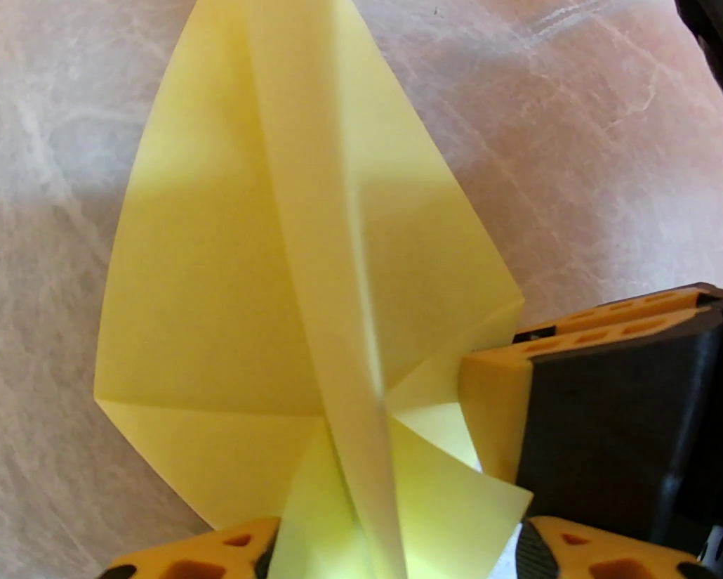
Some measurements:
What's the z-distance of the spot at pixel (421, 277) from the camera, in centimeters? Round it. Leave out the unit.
12
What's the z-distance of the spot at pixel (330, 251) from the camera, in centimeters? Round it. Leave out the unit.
11
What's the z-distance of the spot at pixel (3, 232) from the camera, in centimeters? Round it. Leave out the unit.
7
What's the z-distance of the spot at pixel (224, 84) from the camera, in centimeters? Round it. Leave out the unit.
10
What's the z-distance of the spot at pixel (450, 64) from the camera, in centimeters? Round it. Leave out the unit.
13
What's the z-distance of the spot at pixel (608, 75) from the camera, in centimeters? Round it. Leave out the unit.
18
